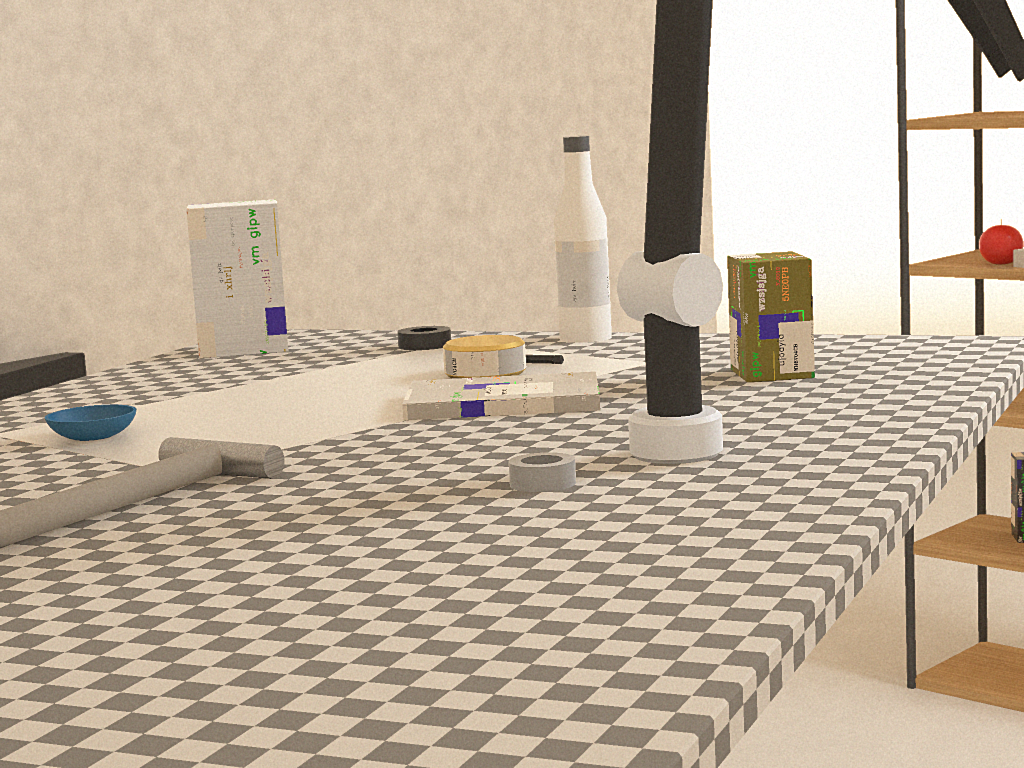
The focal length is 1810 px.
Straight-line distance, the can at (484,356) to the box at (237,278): 0.39 m.
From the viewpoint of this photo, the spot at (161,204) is 5.24 m away.
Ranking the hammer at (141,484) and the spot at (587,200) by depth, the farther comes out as the spot at (587,200).
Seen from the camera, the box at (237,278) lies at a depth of 2.09 m.
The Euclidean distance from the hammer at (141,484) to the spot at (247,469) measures 0.10 m.
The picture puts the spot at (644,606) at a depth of 1.06 m.
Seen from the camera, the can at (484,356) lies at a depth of 1.84 m.
